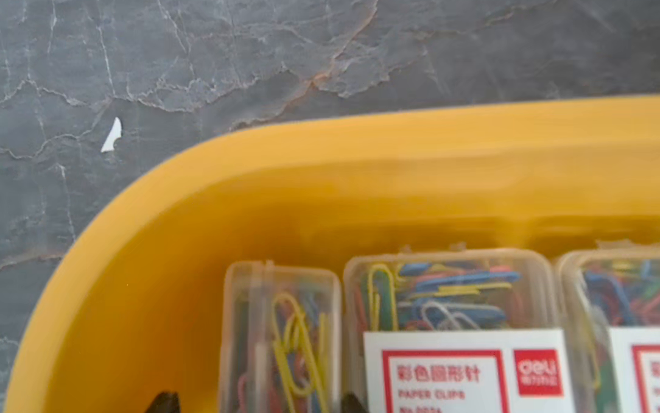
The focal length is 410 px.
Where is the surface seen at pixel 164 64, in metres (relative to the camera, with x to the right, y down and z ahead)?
(-0.066, -0.053, 0.150)

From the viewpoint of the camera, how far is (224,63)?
0.152 m

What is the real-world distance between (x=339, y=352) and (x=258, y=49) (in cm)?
10.7

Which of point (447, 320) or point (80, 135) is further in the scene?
point (80, 135)

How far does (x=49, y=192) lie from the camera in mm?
141

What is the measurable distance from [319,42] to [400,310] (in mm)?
96

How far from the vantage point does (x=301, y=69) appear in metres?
0.153

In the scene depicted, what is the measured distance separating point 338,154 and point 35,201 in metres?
0.133

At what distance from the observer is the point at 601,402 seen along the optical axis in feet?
0.371

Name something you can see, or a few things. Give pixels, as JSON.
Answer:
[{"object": "storage box", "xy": [120, 312]}]

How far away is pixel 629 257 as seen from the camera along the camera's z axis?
11.8 centimetres

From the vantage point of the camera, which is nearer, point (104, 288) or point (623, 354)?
point (104, 288)

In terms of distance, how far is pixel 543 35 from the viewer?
158mm

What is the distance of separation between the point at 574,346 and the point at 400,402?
44 mm

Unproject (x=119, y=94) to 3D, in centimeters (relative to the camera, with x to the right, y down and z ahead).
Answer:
(-8.4, -4.2, 14.8)

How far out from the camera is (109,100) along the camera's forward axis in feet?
0.484

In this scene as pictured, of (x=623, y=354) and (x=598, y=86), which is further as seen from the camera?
(x=598, y=86)

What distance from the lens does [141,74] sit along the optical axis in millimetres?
149
